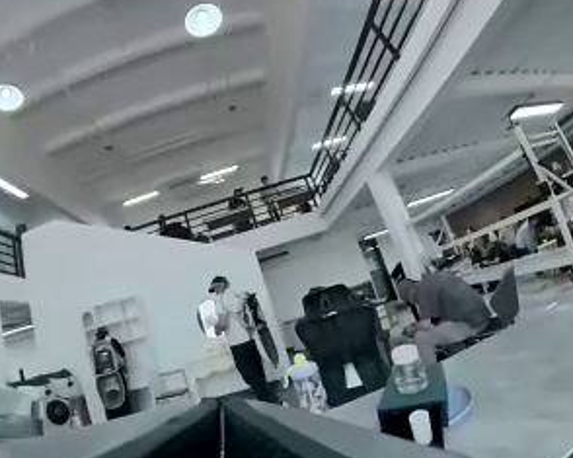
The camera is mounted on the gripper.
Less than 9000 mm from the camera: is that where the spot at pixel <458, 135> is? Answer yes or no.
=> Yes
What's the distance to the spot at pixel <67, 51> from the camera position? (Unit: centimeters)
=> That's 385.8 cm.
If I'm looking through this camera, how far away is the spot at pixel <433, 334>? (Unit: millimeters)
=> It's roughly 2288 mm from the lens.
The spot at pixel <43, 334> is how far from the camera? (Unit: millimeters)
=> Depth: 3536 mm.
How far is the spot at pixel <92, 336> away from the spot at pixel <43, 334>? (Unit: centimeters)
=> approx 99.4 cm
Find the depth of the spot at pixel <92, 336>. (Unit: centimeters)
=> Roughly 361.1 cm from the viewpoint.
